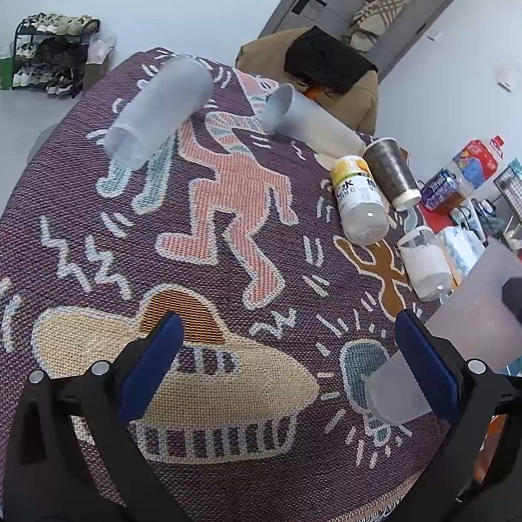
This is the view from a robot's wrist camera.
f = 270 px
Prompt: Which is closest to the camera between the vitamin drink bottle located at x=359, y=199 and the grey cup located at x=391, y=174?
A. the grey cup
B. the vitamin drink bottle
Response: B. the vitamin drink bottle

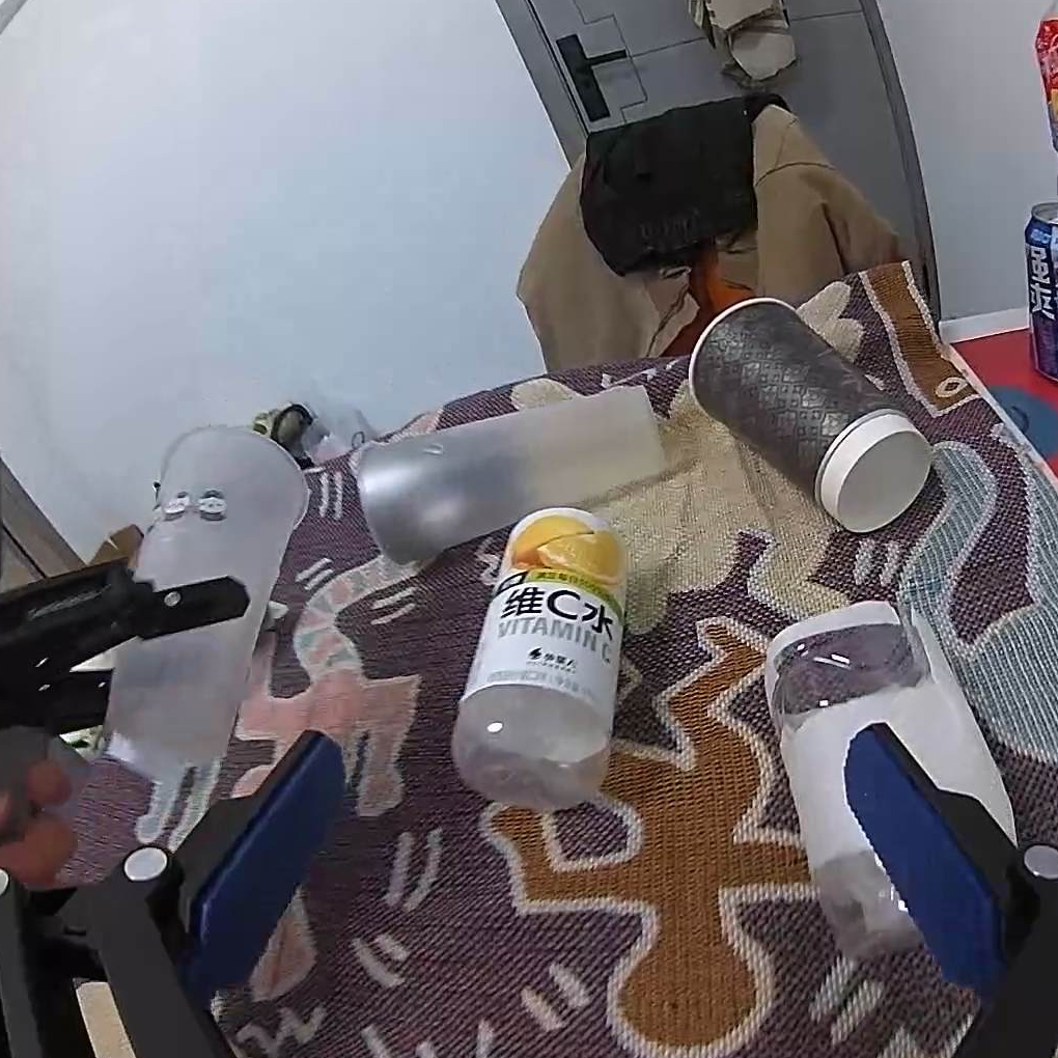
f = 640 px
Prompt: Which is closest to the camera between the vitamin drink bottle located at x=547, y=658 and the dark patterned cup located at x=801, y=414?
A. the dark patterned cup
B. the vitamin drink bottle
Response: B. the vitamin drink bottle

